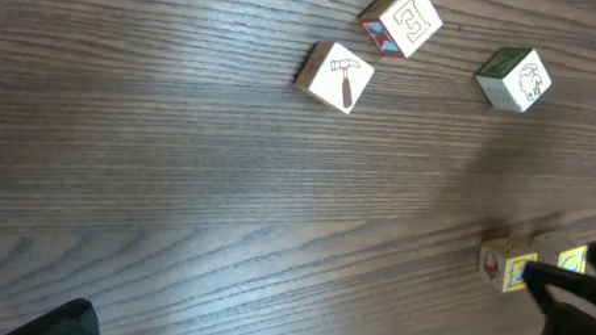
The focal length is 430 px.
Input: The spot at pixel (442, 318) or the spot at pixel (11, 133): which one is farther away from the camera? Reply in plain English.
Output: From the camera's viewpoint, the farther of the spot at pixel (442, 318) and the spot at pixel (11, 133) is the spot at pixel (442, 318).
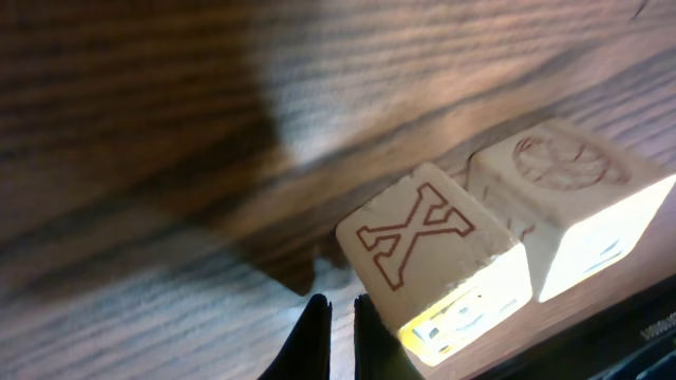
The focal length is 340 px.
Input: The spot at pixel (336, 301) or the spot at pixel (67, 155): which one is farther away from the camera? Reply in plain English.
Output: From the camera's viewpoint, the farther of the spot at pixel (336, 301) and the spot at pixel (67, 155) is the spot at pixel (336, 301).
